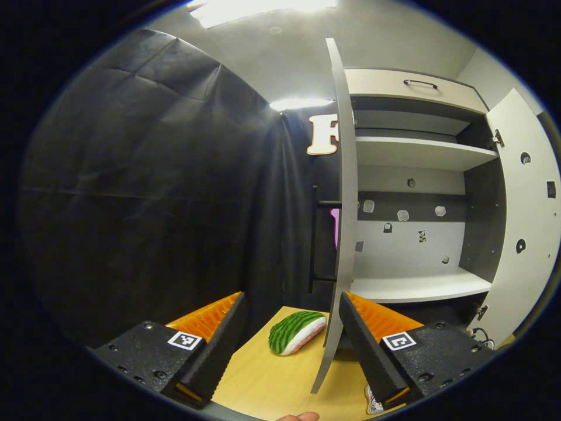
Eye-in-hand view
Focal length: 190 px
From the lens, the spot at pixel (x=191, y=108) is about 0.465 m away.
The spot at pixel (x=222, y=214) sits 0.650 m from the camera.
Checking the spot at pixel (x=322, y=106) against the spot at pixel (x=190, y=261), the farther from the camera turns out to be the spot at pixel (x=322, y=106).
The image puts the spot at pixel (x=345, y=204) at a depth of 0.170 m.
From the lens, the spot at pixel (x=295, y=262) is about 0.987 m away.
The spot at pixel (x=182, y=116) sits 0.438 m from the camera.
